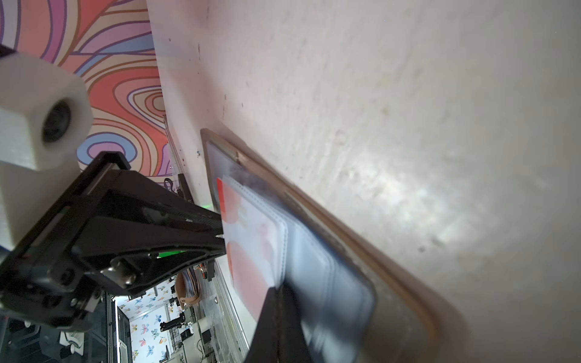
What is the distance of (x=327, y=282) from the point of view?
0.07 meters

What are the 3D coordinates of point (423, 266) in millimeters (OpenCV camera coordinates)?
(32, 18, 45)

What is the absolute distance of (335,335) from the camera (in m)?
0.07

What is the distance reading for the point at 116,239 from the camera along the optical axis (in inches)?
4.50

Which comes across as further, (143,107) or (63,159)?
(143,107)

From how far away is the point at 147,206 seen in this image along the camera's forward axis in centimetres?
13.7

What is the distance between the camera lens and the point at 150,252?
12.3 centimetres

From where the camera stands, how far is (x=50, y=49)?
37.7 centimetres

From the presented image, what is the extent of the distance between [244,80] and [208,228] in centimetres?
10.6

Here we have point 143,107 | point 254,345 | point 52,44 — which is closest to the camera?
point 254,345

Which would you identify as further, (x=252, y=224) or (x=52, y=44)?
(x=52, y=44)

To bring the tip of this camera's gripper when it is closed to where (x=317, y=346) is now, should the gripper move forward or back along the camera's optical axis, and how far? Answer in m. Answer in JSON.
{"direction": "back", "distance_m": 0.018}

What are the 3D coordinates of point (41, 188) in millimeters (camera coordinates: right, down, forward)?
(-123, 3, 105)

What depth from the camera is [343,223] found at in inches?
2.49

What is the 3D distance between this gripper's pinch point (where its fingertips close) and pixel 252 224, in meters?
0.03

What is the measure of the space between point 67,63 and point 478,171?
617mm

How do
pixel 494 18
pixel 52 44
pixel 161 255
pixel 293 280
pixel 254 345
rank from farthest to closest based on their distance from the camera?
pixel 52 44
pixel 161 255
pixel 293 280
pixel 254 345
pixel 494 18

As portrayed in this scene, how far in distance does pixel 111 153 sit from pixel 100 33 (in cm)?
41.0

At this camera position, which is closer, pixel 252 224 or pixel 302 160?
pixel 302 160

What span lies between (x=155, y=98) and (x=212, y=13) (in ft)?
1.60

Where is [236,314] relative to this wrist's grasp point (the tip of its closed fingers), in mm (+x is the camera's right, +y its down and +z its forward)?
(-49, 95, 144)

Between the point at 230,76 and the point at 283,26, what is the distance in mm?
53

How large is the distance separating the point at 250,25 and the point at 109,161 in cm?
14.5

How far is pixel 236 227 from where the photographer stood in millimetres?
117

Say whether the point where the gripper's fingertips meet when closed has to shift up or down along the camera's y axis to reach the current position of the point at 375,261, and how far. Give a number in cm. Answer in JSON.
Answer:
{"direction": "up", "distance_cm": 3.0}

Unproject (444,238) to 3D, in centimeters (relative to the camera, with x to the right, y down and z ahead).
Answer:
(3.3, 1.1, 4.0)

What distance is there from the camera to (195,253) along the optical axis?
0.14 m
